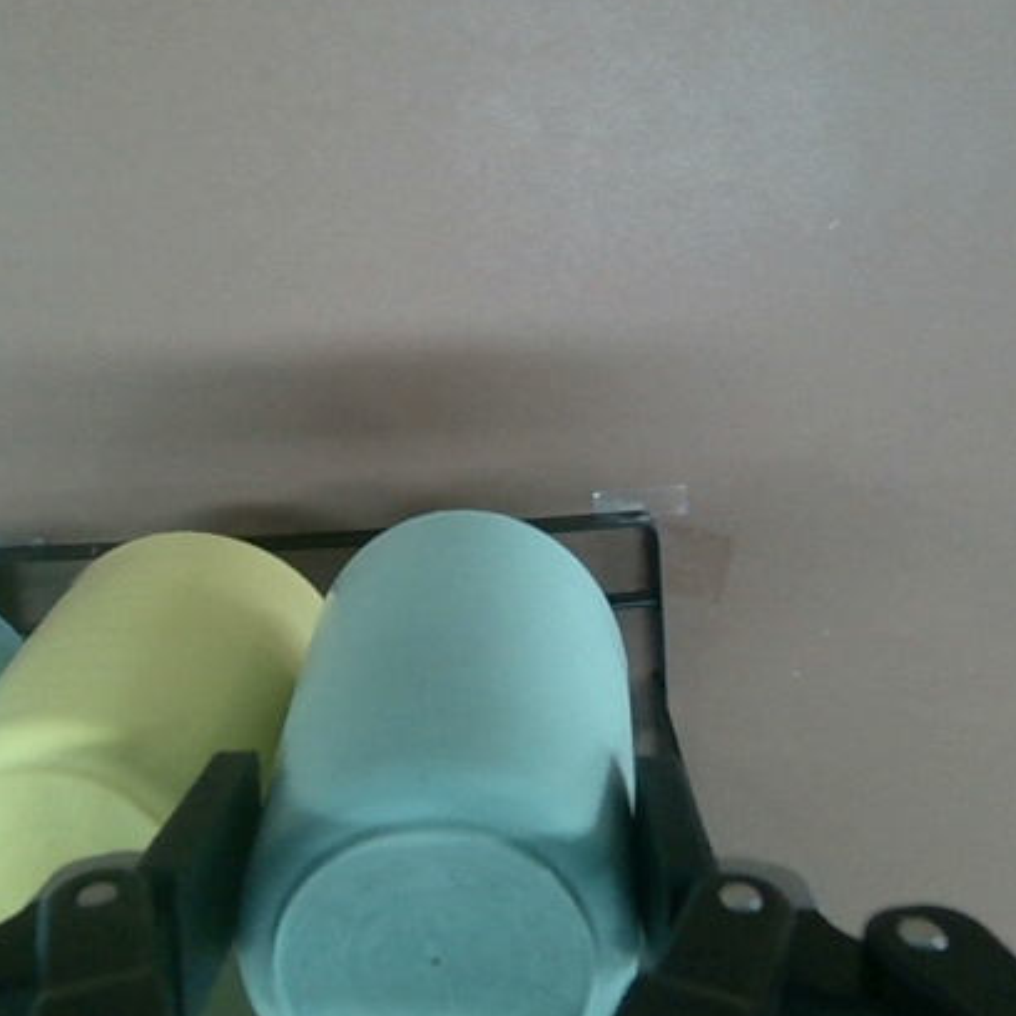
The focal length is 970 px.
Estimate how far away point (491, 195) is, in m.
0.294
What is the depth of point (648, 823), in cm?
13.3
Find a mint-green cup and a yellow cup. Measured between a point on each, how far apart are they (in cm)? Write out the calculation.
Mint-green cup: at (449, 723), depth ≈ 13.9 cm
Yellow cup: at (113, 723), depth ≈ 16.8 cm
Gap across the image ≈ 6.2 cm
Depth gap = 16.8 − 13.9 = 2.9 cm
Distance = √(gap across the image² + depth gap²) = √(6.2² + 2.9²) = 6.8 cm
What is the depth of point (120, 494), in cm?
31.3
